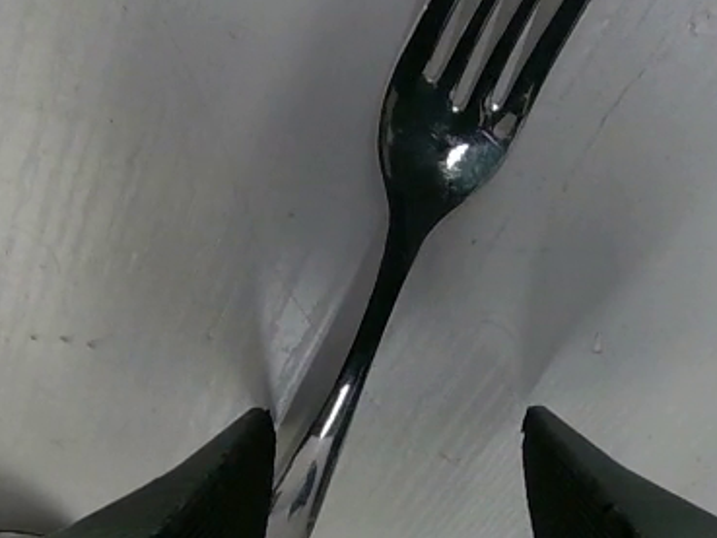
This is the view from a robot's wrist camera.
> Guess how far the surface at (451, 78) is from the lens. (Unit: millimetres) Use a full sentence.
Seen from the camera, the surface at (451, 78) lies at a depth of 120 millimetres.
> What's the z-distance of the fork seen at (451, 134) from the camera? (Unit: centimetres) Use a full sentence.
From the lens, the fork seen at (451, 134) is about 12.4 centimetres away.
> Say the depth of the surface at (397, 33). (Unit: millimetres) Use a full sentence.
From where the picture was taken, the surface at (397, 33) is about 119 millimetres away.
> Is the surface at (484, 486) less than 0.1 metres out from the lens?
no
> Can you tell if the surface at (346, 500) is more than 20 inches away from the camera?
no
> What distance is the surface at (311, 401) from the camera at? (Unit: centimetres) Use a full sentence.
The surface at (311, 401) lies at roughly 15.2 centimetres from the camera.
